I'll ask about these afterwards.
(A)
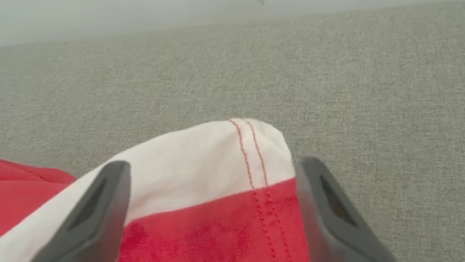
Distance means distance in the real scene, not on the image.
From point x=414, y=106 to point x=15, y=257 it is 186 millimeters.
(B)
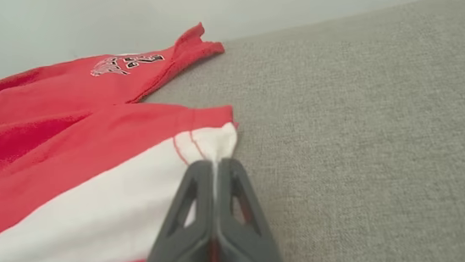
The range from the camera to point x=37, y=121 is 225 millimeters.
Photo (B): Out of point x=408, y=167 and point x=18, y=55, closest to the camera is point x=408, y=167.
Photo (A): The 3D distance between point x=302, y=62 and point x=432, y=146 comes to 88 millimeters.
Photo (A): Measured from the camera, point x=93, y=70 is 273 millimeters away.
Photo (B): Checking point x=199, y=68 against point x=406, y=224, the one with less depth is point x=406, y=224.
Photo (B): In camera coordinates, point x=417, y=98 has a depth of 186 millimeters.
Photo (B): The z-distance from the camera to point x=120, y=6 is 522 millimeters.
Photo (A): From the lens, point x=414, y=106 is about 193 millimeters away.
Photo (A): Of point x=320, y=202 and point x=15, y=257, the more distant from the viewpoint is point x=15, y=257.
